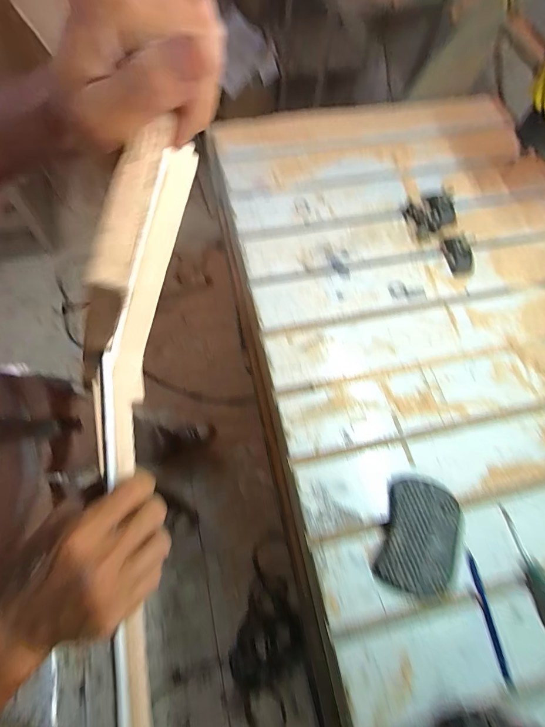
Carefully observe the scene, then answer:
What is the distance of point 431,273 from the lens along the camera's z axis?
606 mm

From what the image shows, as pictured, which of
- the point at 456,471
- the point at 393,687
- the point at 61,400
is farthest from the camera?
the point at 61,400

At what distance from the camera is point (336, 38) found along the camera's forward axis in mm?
1465

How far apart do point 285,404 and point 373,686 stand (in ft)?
1.14

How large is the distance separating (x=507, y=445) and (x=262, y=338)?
0.40 meters

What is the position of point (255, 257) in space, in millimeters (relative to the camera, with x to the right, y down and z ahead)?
(-30, -191, 604)

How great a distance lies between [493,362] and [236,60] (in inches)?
62.11

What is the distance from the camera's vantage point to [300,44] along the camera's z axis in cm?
155.1

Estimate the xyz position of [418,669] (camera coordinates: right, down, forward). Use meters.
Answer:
(0.174, 0.365, 0.399)

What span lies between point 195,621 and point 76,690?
37.2 centimetres

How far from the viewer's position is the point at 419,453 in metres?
0.49

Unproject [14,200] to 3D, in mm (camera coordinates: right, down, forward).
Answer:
(-1063, -671, 1380)

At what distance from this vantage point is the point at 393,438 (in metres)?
0.50

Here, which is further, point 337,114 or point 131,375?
point 337,114

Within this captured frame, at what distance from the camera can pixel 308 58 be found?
1562 mm

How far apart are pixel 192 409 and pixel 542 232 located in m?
1.20

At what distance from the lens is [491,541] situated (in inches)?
17.62

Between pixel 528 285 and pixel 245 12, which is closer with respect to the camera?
pixel 528 285

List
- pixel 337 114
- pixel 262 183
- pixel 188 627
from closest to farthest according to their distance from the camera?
pixel 262 183 < pixel 337 114 < pixel 188 627

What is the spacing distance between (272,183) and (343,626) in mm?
732

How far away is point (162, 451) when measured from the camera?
1.26m

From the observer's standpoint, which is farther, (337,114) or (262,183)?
(337,114)

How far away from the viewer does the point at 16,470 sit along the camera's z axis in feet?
1.44
